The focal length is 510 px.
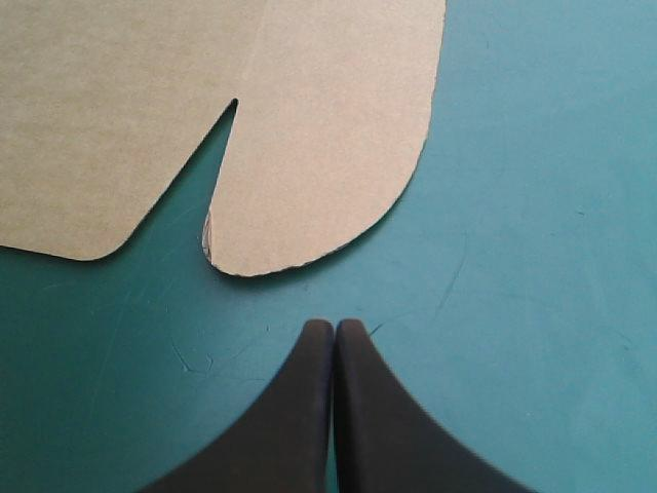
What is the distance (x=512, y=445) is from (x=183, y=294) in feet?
0.497

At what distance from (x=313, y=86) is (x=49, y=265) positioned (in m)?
0.153

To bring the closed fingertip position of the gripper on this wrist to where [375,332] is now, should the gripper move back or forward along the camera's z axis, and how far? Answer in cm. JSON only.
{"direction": "forward", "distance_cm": 9.9}

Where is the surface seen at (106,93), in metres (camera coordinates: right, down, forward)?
(-0.113, -0.066, 0.261)

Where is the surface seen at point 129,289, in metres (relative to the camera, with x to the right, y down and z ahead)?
(-0.087, 0.029, 0.226)

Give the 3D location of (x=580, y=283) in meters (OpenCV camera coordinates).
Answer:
(0.115, 0.028, 0.233)

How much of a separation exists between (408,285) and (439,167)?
63mm

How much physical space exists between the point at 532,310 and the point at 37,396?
0.212 m

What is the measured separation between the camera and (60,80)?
0.263 m

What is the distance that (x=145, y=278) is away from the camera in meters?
0.227

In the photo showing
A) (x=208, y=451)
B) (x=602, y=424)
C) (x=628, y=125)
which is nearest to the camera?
(x=208, y=451)

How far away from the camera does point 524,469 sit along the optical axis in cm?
20.3

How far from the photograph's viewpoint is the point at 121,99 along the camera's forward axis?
0.260 m

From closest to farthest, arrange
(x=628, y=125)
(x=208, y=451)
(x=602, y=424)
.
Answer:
(x=208, y=451)
(x=602, y=424)
(x=628, y=125)

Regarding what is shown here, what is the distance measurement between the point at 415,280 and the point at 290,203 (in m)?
0.069

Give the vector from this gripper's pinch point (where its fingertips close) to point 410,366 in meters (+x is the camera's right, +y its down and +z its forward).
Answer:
(0.034, 0.029, 0.094)

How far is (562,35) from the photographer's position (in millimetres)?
286

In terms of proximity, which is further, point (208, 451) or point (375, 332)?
point (375, 332)

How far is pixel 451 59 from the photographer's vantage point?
0.277 metres

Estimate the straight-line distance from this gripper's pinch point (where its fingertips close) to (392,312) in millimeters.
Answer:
107

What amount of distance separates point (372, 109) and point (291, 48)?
57 mm

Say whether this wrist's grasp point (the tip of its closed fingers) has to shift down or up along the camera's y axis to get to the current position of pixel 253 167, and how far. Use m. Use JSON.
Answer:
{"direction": "up", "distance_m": 0.059}

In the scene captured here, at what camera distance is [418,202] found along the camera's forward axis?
0.805 ft

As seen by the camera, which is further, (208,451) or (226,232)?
(226,232)

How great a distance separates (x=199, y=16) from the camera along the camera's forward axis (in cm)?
28.1

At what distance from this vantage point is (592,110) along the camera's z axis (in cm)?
26.8
